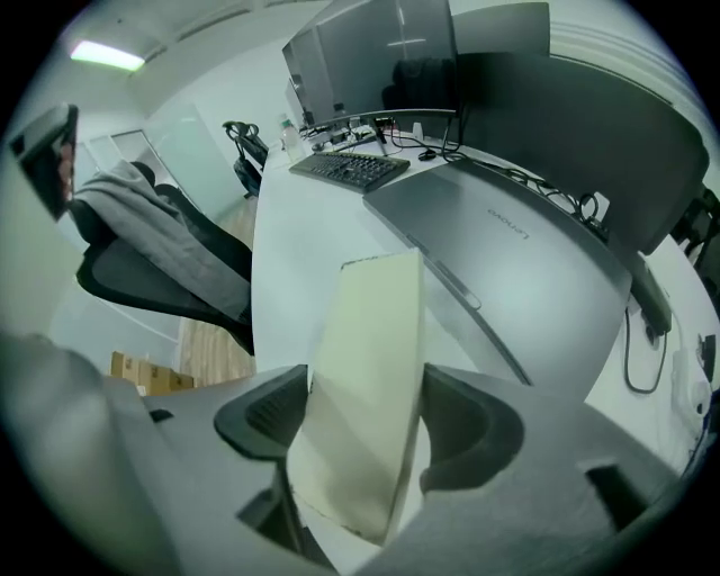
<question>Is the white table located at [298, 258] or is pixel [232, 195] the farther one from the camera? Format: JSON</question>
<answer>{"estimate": "pixel [232, 195]"}</answer>
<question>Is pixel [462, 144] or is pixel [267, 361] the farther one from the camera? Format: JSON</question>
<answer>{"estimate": "pixel [462, 144]"}</answer>
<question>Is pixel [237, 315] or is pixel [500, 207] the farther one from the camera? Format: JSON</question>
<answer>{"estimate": "pixel [237, 315]"}</answer>
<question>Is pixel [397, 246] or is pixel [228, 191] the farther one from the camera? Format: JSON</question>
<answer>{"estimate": "pixel [228, 191]"}</answer>
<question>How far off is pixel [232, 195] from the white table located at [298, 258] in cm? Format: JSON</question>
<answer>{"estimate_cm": 386.6}</answer>
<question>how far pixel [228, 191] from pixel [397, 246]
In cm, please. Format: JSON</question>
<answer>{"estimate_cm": 396.9}</answer>
